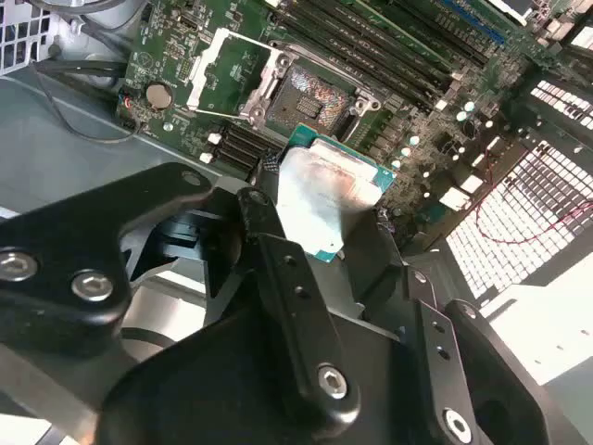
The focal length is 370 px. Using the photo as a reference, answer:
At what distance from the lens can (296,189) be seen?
14.4cm

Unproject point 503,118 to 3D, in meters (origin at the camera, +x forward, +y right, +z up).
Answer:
(0.306, 0.175, 0.086)

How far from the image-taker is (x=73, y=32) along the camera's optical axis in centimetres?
29.1

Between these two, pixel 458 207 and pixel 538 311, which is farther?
pixel 458 207

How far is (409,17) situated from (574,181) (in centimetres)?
16.1

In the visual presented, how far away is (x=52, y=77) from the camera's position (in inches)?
12.15

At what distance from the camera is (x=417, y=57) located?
0.916 ft

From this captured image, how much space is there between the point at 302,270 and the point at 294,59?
23.8 centimetres

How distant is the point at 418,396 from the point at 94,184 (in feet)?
0.82

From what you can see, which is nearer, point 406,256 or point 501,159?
point 501,159

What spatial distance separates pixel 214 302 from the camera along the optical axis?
10.1 centimetres

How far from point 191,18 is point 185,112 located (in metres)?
0.07

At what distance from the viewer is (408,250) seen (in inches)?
14.42

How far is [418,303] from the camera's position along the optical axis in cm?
9.8

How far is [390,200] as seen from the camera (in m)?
0.36

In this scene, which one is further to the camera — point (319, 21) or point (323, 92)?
point (323, 92)

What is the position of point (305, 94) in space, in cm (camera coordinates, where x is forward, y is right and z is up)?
(29.5, 0.8, 10.2)

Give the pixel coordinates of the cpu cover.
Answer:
(198,82)
